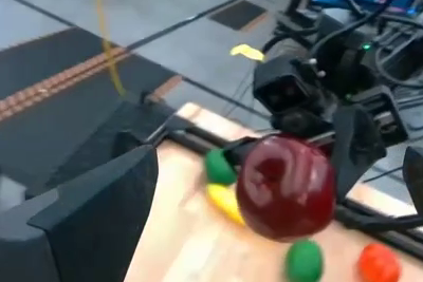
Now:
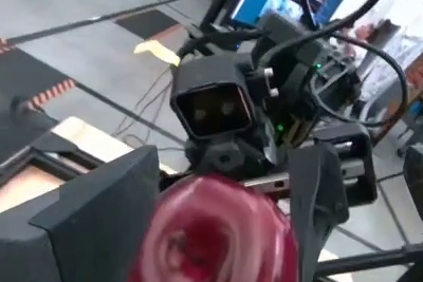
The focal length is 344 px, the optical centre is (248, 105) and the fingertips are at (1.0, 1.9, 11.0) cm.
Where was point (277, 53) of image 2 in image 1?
[322, 45]
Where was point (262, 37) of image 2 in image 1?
[319, 31]
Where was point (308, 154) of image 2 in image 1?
[344, 113]
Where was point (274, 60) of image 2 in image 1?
[321, 51]
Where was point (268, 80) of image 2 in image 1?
[314, 67]
